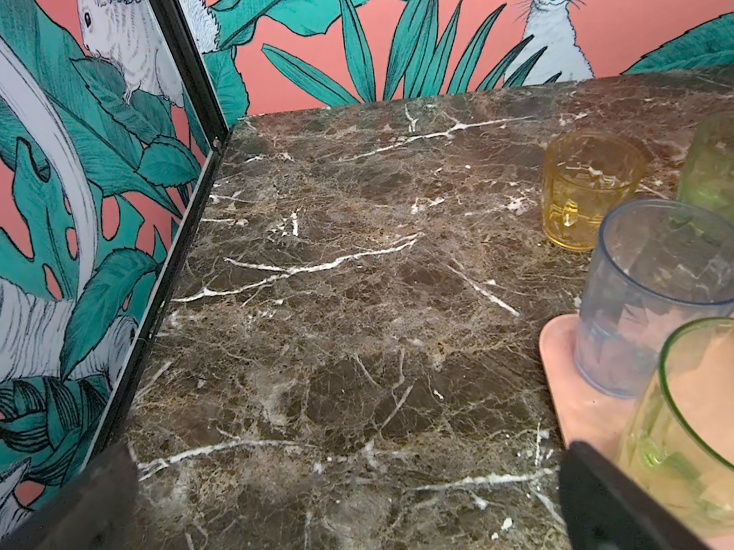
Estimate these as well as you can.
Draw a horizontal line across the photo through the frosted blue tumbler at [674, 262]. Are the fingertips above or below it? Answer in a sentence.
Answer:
In the photo, the fingertips are below the frosted blue tumbler at [674, 262].
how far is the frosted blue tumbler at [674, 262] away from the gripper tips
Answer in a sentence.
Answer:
The distance separating the frosted blue tumbler at [674, 262] from the fingertips is 31.4 centimeters.
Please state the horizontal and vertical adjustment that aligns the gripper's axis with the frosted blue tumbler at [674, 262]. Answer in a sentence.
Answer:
To line the gripper up with the frosted blue tumbler at [674, 262] in its own frame, it should move 23.5 centimeters right and 7.4 centimeters down.
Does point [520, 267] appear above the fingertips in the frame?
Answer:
Yes.
